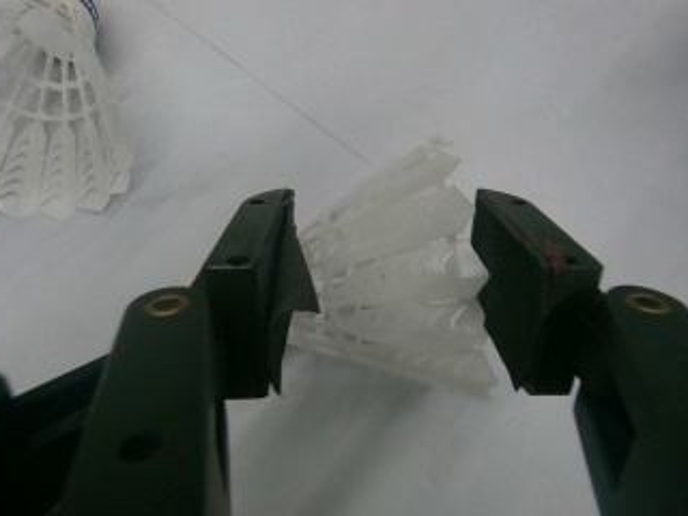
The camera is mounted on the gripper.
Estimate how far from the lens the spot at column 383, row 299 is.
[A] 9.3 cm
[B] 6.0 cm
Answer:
[A] 9.3 cm
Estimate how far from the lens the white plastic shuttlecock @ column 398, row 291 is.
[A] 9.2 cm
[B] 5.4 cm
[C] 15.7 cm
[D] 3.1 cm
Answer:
[A] 9.2 cm
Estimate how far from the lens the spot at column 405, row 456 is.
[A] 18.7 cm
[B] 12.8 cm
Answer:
[B] 12.8 cm
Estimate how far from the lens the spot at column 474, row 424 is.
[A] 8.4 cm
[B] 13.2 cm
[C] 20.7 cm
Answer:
[B] 13.2 cm
